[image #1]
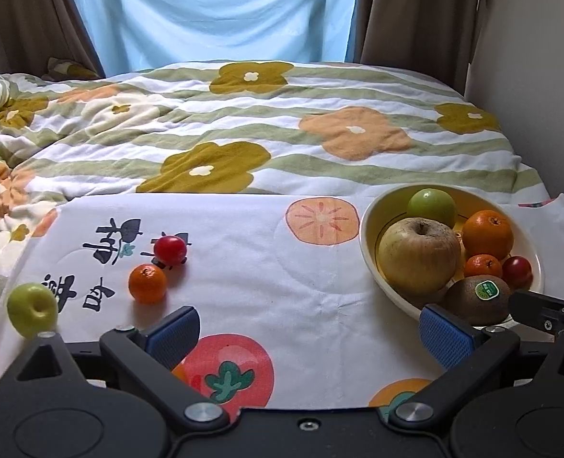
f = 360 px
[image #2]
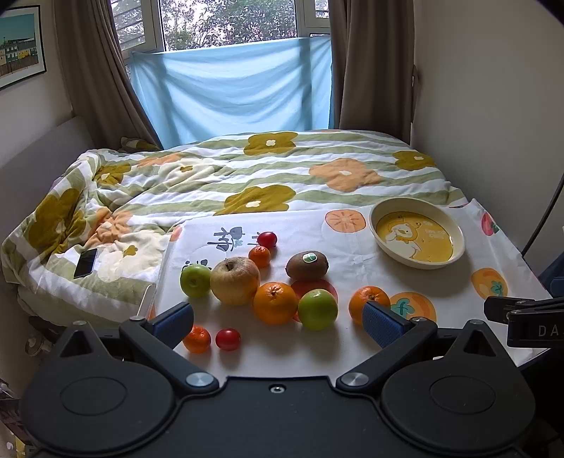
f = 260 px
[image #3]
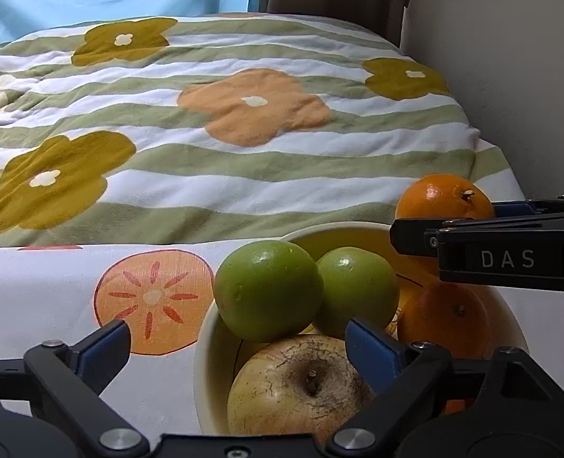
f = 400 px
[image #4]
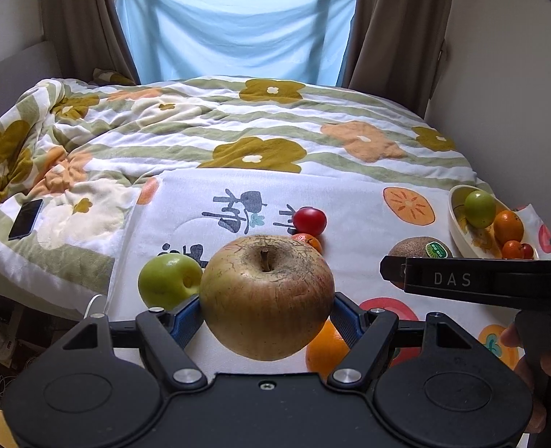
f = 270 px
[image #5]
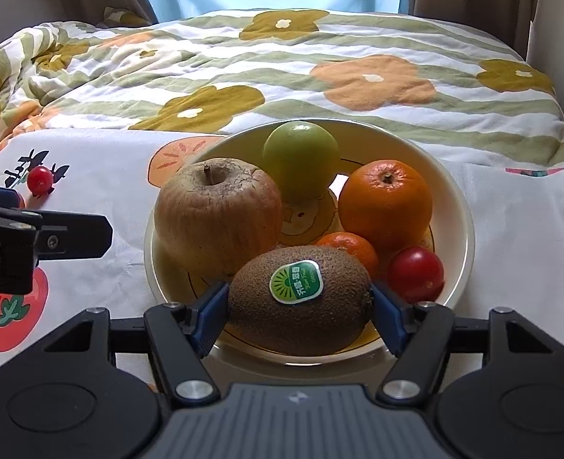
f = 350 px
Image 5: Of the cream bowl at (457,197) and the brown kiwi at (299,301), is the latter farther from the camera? Nope
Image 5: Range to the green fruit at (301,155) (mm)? About 218 mm
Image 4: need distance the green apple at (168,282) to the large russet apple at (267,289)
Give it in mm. About 98 mm
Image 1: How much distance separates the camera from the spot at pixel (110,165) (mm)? About 801 mm
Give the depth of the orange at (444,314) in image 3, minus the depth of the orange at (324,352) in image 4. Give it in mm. 41 mm
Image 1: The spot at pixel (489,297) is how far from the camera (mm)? About 255 mm
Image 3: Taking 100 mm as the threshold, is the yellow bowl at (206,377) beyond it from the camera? Yep
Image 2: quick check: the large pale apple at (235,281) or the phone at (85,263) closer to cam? The large pale apple
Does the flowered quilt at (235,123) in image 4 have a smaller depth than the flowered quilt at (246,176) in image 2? Yep
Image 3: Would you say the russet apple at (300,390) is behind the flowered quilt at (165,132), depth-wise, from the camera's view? Nope
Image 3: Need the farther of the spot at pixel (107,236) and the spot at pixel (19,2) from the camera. The spot at pixel (19,2)
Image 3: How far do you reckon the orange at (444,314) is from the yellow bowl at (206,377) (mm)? About 129 mm
